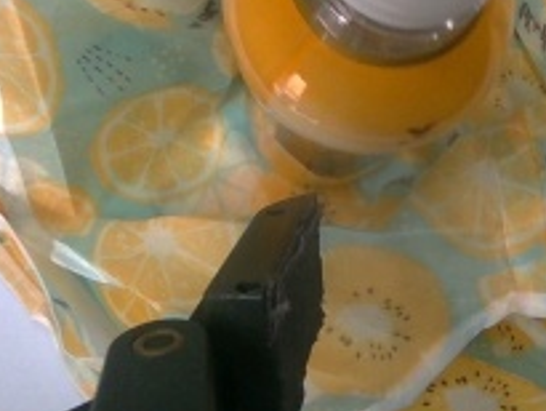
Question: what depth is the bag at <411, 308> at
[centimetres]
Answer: 16.2 cm

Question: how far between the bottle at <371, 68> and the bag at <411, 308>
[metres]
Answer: 0.084 m

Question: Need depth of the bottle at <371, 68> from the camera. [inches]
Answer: 4.0 in

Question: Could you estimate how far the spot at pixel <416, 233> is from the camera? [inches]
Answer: 6.2 in

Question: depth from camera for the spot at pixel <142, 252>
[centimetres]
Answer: 18.4 cm

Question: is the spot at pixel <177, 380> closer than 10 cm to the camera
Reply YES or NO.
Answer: YES

